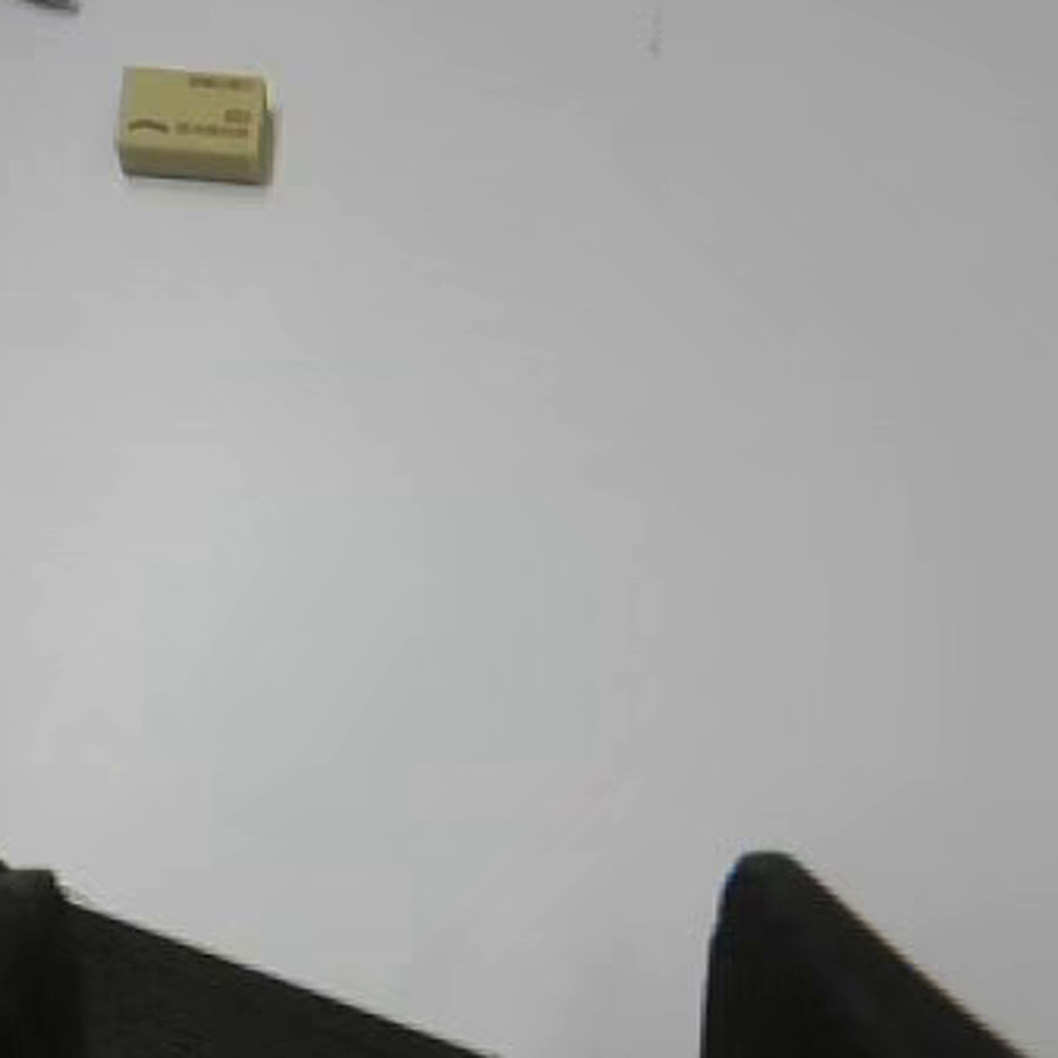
the small yellow rectangular eraser breadth - 2.3 centimetres.
the small yellow rectangular eraser len - 3.3 centimetres.
the small yellow rectangular eraser z-depth - 34.2 centimetres.
